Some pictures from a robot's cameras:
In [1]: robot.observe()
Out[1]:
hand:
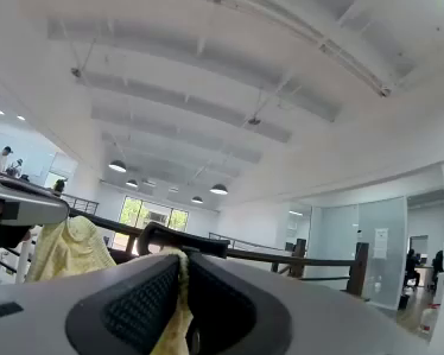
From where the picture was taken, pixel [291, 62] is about 2.49 m away.
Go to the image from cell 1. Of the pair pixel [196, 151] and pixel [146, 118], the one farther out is pixel [196, 151].
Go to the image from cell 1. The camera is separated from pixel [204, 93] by 3.36 m.
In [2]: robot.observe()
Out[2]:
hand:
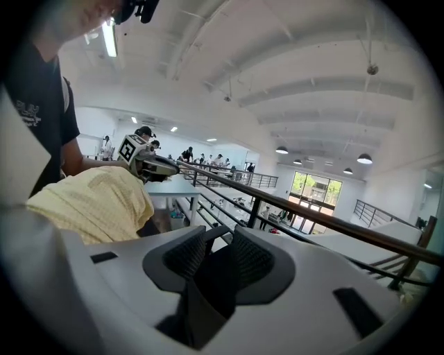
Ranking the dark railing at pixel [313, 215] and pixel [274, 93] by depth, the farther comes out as pixel [274, 93].
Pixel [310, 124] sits 3.42 m from the camera.
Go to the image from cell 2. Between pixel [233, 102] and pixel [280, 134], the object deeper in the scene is pixel [280, 134].
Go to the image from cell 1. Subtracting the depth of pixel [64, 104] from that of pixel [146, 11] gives -1.54 m.
